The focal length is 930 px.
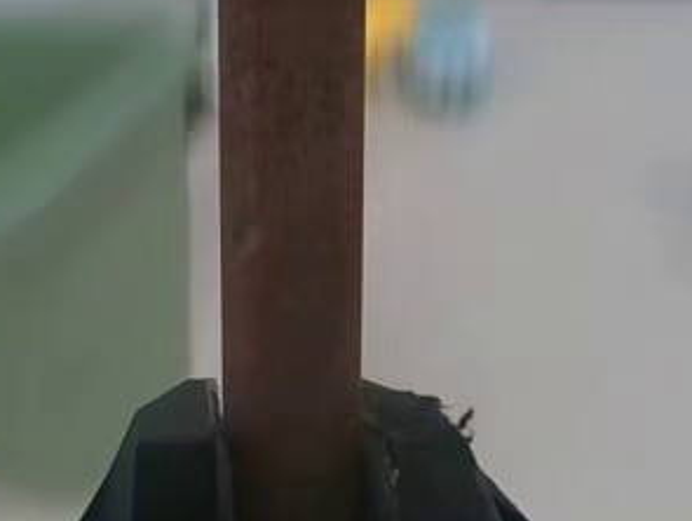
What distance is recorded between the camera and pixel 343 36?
8.3cm

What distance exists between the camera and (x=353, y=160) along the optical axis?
82mm

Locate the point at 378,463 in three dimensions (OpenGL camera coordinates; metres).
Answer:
(0.003, -0.017, -0.076)

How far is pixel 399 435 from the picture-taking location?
0.259 feet

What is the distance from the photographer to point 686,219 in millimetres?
464

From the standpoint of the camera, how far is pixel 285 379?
0.257 ft

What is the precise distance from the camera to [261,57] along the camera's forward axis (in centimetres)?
8.0

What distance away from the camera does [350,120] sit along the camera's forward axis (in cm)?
8.2

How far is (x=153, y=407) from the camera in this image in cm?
8.3

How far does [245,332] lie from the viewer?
0.079 metres
